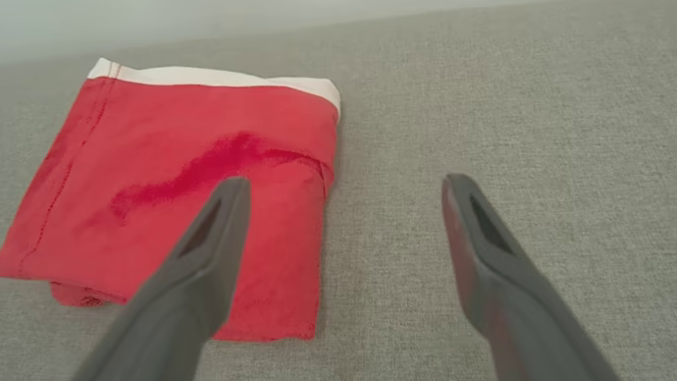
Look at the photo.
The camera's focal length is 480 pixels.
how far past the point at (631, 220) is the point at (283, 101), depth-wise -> 0.053 metres
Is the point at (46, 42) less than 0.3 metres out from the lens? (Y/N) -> N
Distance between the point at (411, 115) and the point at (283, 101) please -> 0.083 metres
